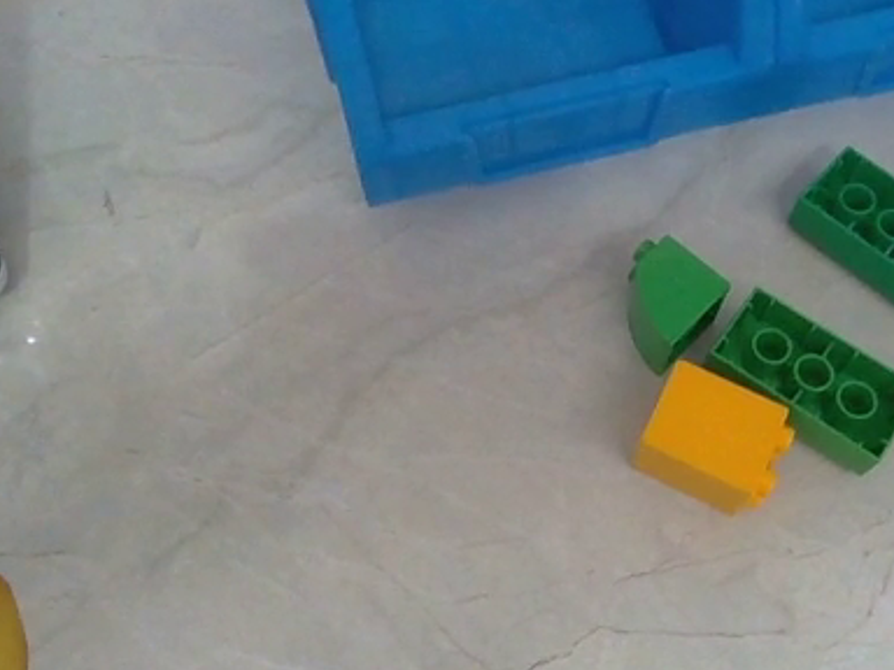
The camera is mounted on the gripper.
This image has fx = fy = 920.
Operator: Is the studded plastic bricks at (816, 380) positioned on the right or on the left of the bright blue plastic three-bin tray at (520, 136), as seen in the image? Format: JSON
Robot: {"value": "right"}
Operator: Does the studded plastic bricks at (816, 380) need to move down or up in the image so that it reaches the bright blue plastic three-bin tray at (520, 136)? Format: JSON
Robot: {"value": "up"}
